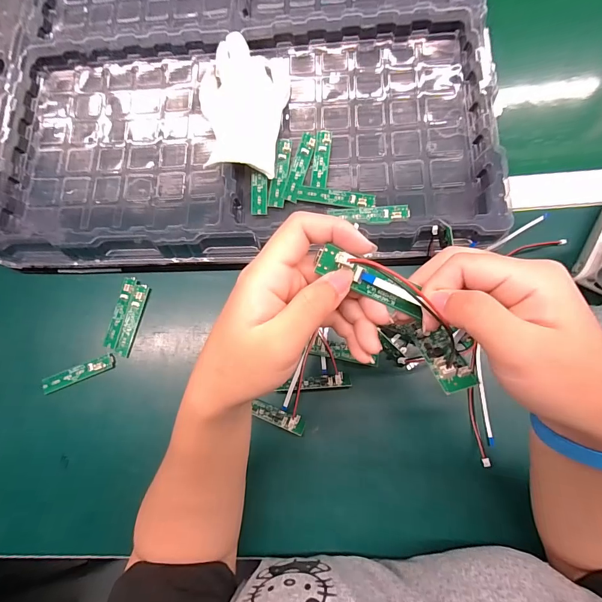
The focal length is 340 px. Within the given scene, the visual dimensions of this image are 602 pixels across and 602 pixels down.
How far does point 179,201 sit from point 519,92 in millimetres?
1268

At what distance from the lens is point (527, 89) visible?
44.61 inches

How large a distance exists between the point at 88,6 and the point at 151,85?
0.527 feet

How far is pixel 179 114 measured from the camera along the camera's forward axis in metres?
0.421

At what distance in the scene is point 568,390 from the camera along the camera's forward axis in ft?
0.486

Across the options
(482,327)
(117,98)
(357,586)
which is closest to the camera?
(482,327)

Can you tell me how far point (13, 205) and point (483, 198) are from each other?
1.704ft

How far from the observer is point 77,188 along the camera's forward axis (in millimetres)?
408

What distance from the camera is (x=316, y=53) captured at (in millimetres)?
421

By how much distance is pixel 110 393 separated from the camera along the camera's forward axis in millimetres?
387

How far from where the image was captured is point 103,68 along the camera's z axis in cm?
44.1

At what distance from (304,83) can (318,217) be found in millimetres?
324

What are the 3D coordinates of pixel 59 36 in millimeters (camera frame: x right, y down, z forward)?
(-310, -338, 447)

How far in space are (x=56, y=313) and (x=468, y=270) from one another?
1.602ft

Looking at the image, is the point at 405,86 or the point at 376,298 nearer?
the point at 376,298

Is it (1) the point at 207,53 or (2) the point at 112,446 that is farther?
(1) the point at 207,53

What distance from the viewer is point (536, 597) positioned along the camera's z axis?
0.207m

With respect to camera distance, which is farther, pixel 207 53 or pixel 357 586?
pixel 207 53

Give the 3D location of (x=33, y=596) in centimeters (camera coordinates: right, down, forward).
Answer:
(-61.4, 67.9, 75.7)

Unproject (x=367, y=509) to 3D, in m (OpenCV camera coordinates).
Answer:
(0.068, 0.212, 0.343)

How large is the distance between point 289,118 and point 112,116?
0.722ft

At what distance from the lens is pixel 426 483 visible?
34.2 cm

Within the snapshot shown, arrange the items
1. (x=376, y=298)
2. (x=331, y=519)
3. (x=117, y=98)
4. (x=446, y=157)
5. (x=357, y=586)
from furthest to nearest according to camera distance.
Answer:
(x=117, y=98)
(x=446, y=157)
(x=331, y=519)
(x=357, y=586)
(x=376, y=298)
